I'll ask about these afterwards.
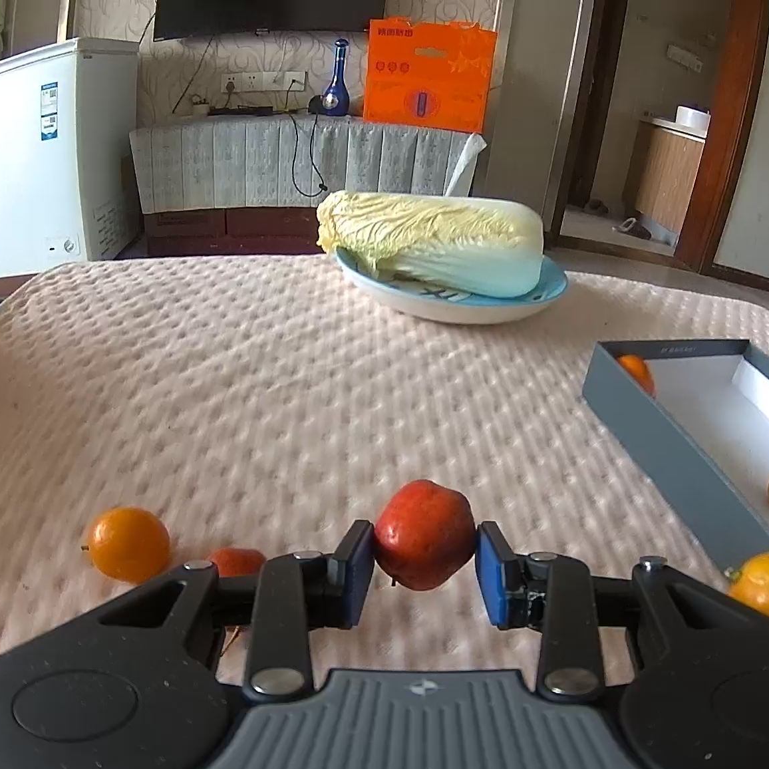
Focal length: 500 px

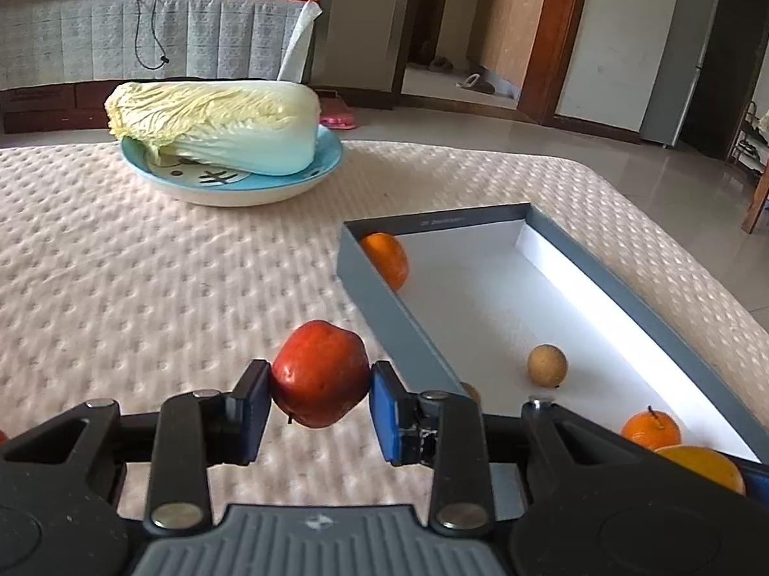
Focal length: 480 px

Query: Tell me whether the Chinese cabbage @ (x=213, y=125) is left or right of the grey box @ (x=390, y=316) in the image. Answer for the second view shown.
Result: Left
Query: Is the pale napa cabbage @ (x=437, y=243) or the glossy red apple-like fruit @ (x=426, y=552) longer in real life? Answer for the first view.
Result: The pale napa cabbage
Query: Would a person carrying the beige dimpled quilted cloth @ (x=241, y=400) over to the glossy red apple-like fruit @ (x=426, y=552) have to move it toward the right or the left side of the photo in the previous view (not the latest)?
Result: Right
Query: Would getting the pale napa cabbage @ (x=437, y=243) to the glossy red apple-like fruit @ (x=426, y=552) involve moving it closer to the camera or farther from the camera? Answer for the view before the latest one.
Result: Closer
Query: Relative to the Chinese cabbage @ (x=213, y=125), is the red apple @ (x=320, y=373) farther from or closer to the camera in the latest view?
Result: Closer
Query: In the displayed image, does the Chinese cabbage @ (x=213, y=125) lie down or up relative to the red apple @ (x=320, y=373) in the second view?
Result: Up
